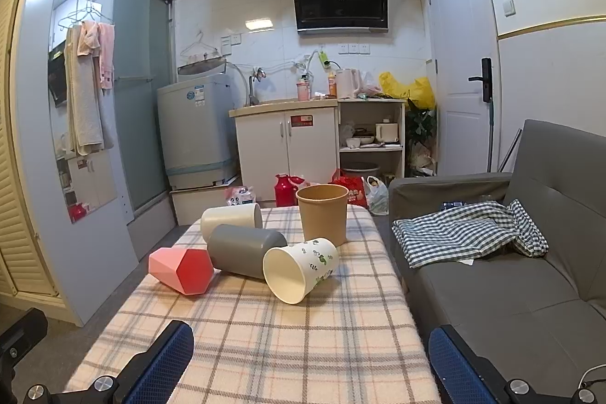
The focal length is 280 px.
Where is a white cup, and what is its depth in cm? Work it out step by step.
Location: (293, 270)
Endpoints: (265, 280), (338, 264)
Size in pixels = √((338 - 265)² + (280 - 264)²) = 75 px
True size ≈ 9.7 cm
Distance from the camera = focal length × true size / size in pixels = 280 × 9.7 / 75 = 36.2 cm
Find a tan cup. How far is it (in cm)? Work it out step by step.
Location: (324, 204)
Endpoints: (300, 213), (346, 216)
Size in pixels = √((346 - 300)² + (216 - 213)²) = 46 px
True size ≈ 7.4 cm
Distance from the camera = focal length × true size / size in pixels = 280 × 7.4 / 46 = 45.0 cm
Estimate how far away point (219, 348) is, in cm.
27.9
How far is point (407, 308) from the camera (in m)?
0.321
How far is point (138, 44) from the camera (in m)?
1.327
